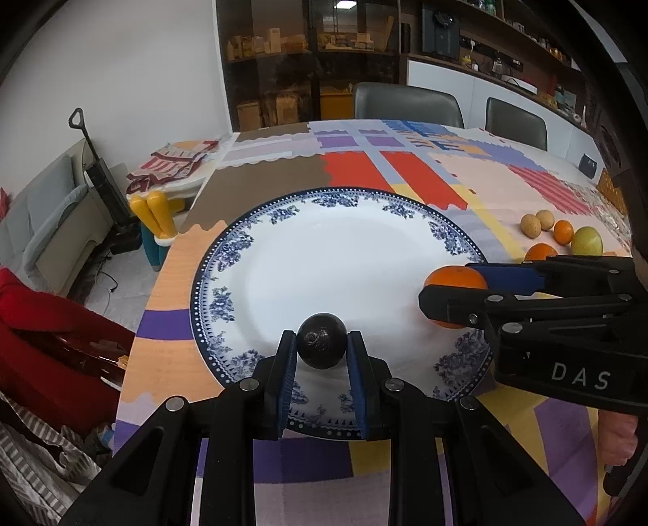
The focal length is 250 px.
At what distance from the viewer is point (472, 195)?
0.863ft

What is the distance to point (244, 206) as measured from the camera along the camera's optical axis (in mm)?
251

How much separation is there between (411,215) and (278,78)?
120.8 cm

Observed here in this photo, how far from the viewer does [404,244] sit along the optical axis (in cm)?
19.3

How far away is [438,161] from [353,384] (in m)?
0.38

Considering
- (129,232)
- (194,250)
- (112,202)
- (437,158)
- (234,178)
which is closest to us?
(194,250)

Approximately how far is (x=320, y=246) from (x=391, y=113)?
0.60 m

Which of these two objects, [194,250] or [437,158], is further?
[437,158]

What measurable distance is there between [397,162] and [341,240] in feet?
0.69

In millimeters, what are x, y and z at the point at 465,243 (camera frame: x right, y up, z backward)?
(121, 27, -181)

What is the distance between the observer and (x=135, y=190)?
2.963 ft

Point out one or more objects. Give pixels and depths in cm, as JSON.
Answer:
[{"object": "small dark round fruit", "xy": [322, 342], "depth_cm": 11.0}]

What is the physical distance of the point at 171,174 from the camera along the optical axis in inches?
38.15

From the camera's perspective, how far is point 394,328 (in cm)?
14.3

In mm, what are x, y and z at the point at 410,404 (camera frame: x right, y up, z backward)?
(27, -39, -65)

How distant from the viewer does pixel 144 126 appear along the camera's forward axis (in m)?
1.08

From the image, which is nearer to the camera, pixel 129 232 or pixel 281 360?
pixel 281 360

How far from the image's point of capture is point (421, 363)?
0.402ft
